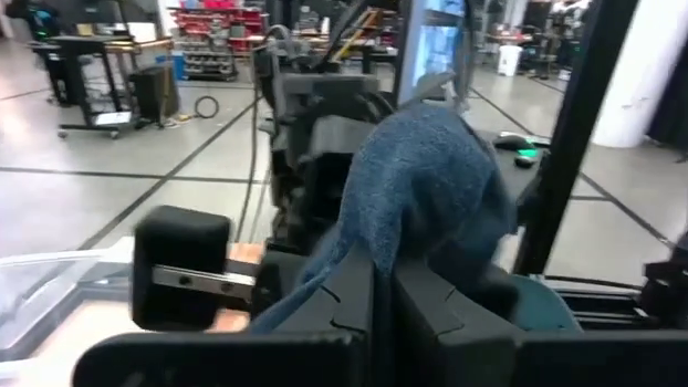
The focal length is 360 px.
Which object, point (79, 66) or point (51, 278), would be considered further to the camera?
point (79, 66)

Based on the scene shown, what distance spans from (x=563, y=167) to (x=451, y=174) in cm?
41.1

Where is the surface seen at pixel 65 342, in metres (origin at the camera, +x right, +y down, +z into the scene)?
(-0.411, 0.220, 0.522)

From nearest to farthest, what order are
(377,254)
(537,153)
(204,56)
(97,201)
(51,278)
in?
(377,254) → (51,278) → (537,153) → (97,201) → (204,56)

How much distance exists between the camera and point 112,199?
2557 millimetres

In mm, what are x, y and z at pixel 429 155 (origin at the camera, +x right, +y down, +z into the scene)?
(26, -11, 108)

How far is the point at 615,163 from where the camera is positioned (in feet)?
11.693

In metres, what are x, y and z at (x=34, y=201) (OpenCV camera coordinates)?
(-2.175, 0.059, 2.489)

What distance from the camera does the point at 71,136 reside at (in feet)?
11.554

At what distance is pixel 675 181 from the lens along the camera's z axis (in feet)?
10.527

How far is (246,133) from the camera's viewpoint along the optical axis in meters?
3.845

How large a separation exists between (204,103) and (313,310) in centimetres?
506.2

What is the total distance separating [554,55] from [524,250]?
245.55 inches

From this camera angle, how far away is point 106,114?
3.716m

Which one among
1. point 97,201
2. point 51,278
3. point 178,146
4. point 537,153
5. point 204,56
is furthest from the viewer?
point 204,56

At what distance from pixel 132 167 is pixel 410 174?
340.8cm

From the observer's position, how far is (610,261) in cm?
218.8

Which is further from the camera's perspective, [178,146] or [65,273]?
[178,146]

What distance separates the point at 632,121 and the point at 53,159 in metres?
5.598

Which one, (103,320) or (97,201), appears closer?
(103,320)

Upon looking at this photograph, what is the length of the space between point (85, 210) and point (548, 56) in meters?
6.250

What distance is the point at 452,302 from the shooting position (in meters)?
0.068

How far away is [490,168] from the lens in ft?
0.389
